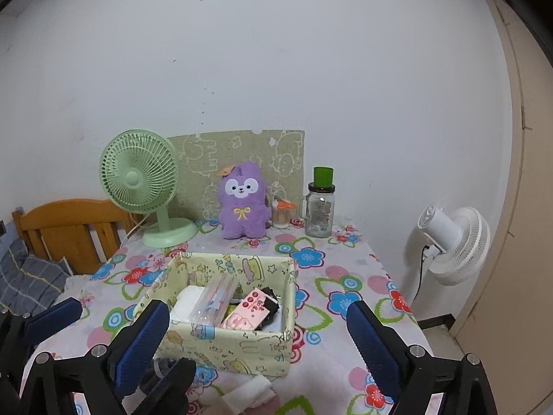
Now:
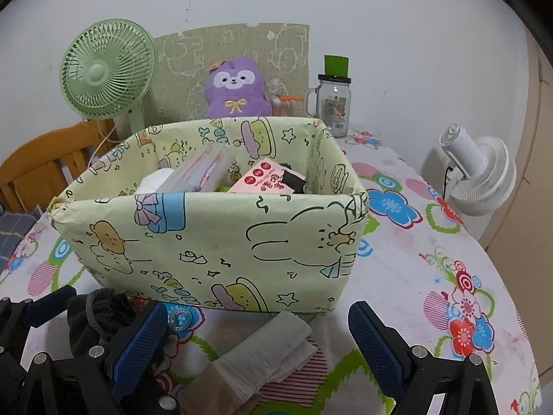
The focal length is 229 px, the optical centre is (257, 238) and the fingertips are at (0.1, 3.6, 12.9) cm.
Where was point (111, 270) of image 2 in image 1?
[170, 349]
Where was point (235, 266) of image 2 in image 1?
[235, 354]
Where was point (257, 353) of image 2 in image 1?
[243, 393]
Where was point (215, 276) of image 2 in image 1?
[225, 357]
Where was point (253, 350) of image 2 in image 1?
[241, 392]
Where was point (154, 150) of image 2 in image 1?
[185, 268]
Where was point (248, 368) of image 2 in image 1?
[238, 401]
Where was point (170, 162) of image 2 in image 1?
[196, 277]
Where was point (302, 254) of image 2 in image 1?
[264, 352]
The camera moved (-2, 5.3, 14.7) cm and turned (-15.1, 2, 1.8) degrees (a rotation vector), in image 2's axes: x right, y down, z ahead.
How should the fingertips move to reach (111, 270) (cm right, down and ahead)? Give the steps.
Same point in image 1: (170, 349)
Lens distortion: large, but it has little effect on this depth
With the camera's turn undone = (170, 349) rotated by (15.1, -2, -1.8) degrees = (171, 285)
Shift in x = 171 − 111 = 60 px
Pixels from centre = 171 − 257 = -86 px
Depth = (focal length × move right − pixels from centre × move ahead) / shift = (229 × (-2) − (-86) × 14.7) / 60 = (-458 − (-1264.2)) / 60 = 806.2 / 60 = 13.4 cm
Right of the camera ≈ -10.1 cm
Down from the camera ≈ 2.2 cm
Offset = (right, down, depth) − fingertips = (-10.1, 2.2, 13.4) − (0.1, 3.6, 12.9) = (-10.2, -1.4, 0.5) cm
If I closed now, would that point be between the fingertips? no
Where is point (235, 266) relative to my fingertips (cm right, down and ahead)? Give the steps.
Same point in image 1: (235, 354)
Lens distortion: too large to triangulate
Depth by eye ≈ 12.0 cm
Right of the camera = (x − centre x) × depth / focal length = (235 − 257) × 12.0 / 229 = -1.2 cm
Down from the camera = (y − centre y) × depth / focal length = (266 − 238) × 12.0 / 229 = 1.5 cm
Offset = (right, down, depth) − fingertips = (-1.2, 1.5, 12.0) − (0.1, 3.6, 12.9) = (-1.3, -2.1, -0.9) cm
If I closed now, would that point be between the fingertips? no
